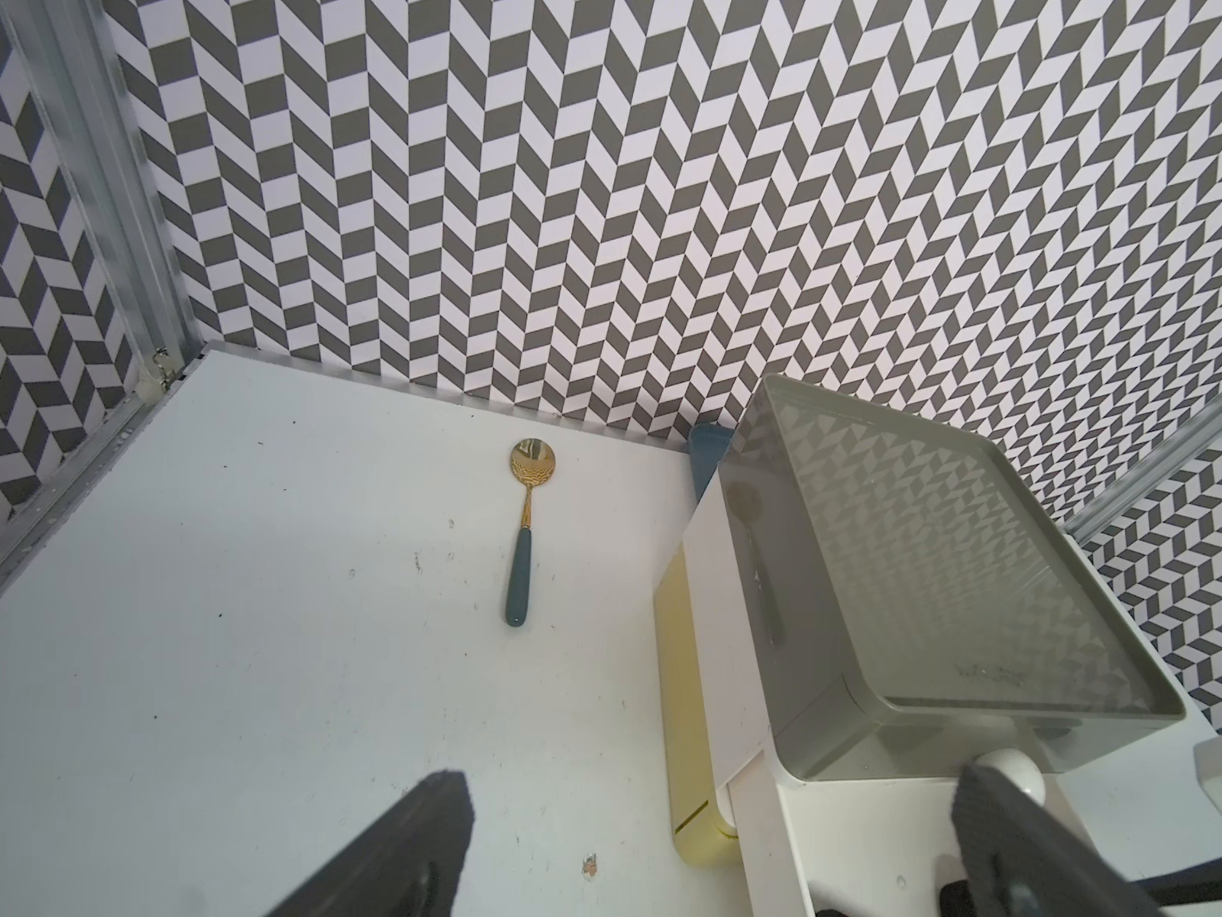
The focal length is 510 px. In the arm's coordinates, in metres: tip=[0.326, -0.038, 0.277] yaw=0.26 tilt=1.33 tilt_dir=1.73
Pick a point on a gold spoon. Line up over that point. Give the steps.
Gold spoon: pixel (533, 460)
Spot straight below the gripper: below the image
Gap right in the image ≈ -0.063 m
Gap up in the image ≈ 0.346 m
Image right, in the arm's axes = (cos(yaw), sin(yaw)) = (cos(0.26), sin(0.26)) = (0.966, 0.257)
Image up, in the arm's axes = (-sin(yaw), cos(yaw)) = (-0.257, 0.966)
Move = gap right · image right + gap up · image up = -0.063 · (0.966, 0.257) + 0.346 · (-0.257, 0.966) = (-0.150, 0.318) m
New position = tip + move = (0.326, -0.038) + (-0.150, 0.318) = (0.176, 0.280) m
Distance to move = √((-0.150)² + 0.318²) = 0.352 m
Lined up before moving (within 0.02 m)? 0.352 ≥ 0.02, so no
